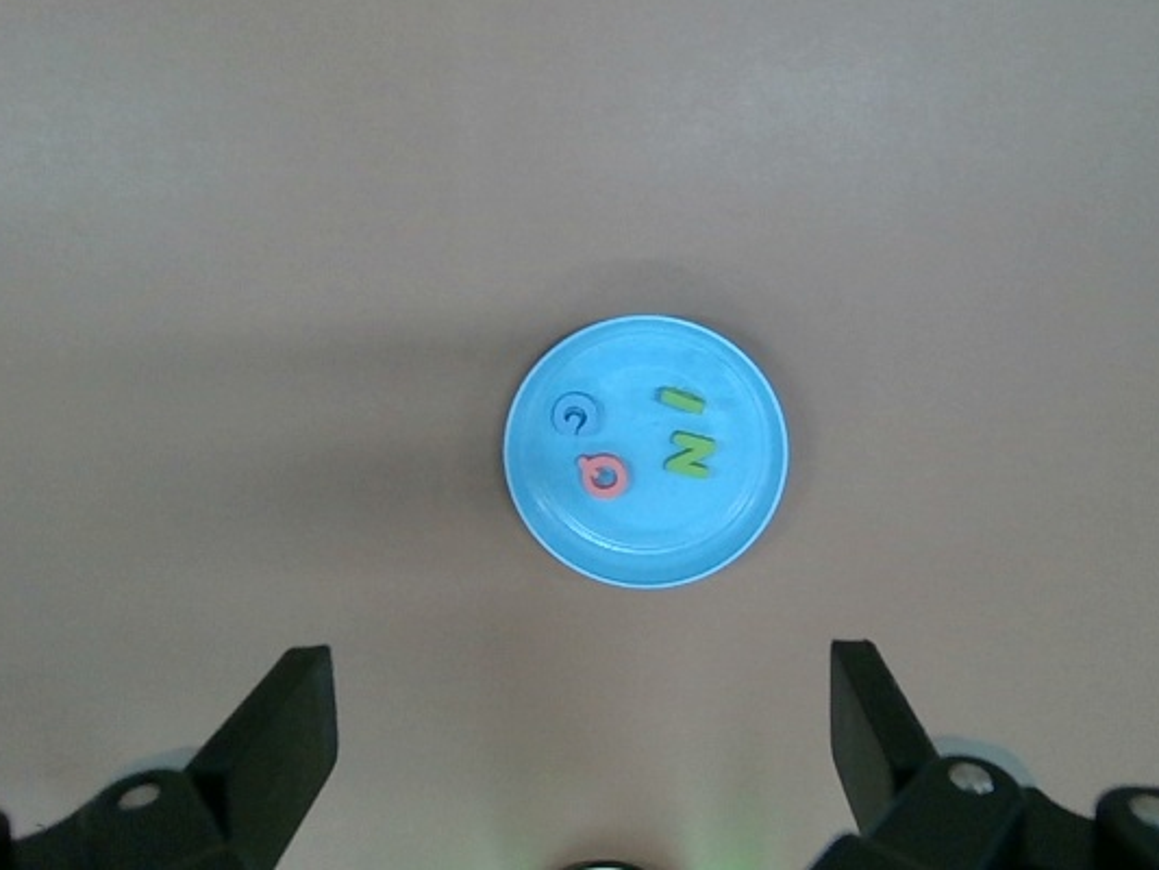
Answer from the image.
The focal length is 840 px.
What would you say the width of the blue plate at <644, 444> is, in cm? 19.7
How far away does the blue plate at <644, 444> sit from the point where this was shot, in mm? 606
